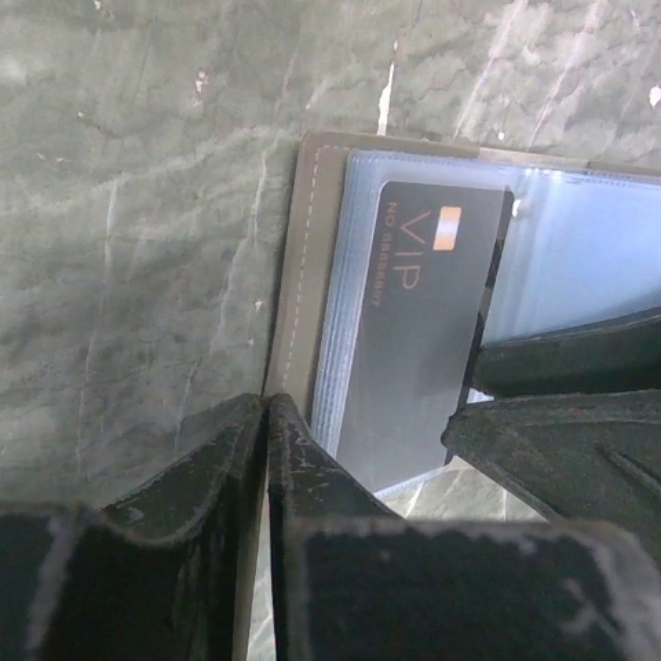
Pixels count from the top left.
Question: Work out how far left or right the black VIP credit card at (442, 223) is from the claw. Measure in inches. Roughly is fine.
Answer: Right by 2 in.

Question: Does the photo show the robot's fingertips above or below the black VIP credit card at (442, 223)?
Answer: Below.

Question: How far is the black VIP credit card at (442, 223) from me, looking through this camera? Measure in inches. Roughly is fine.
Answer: Roughly 6 in.

